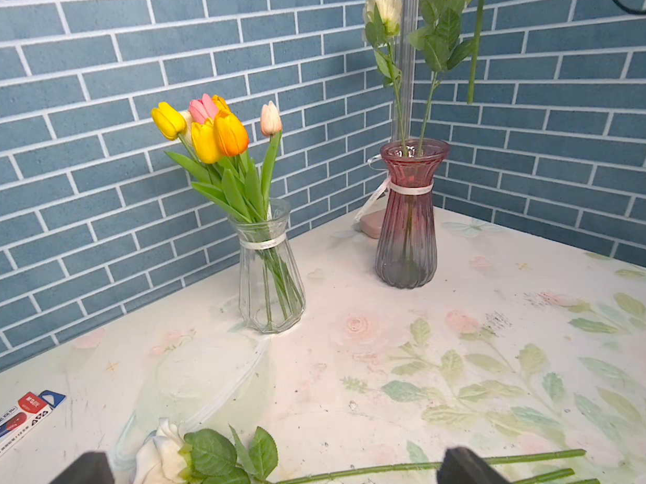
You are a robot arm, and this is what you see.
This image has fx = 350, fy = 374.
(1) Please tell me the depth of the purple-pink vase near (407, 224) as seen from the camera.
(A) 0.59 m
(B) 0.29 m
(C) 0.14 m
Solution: (A) 0.59 m
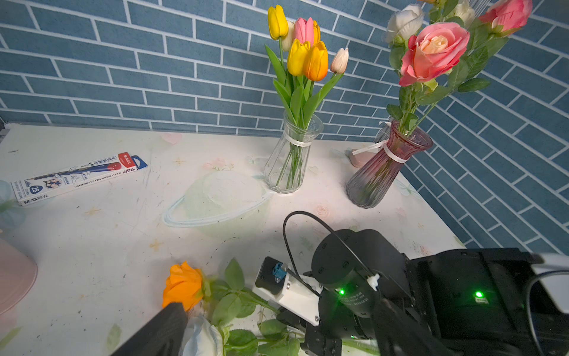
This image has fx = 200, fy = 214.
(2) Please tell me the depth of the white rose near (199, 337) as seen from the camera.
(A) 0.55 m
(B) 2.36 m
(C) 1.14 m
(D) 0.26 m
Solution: (D) 0.26 m
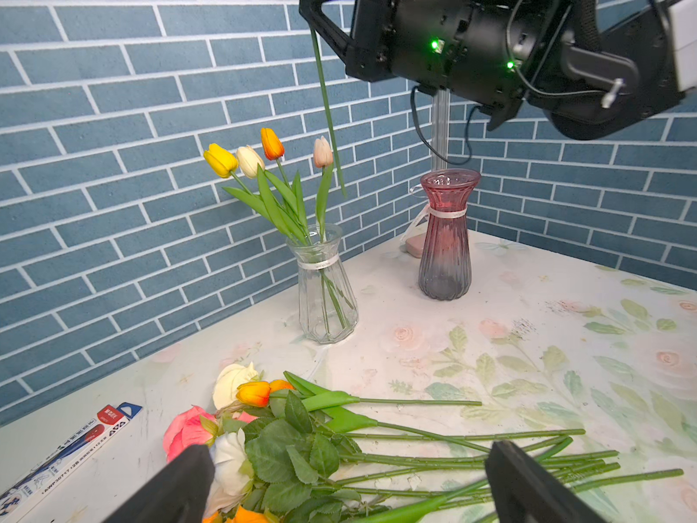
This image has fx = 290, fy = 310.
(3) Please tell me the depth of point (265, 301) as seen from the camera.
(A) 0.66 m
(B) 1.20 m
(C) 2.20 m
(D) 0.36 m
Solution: (A) 0.66 m
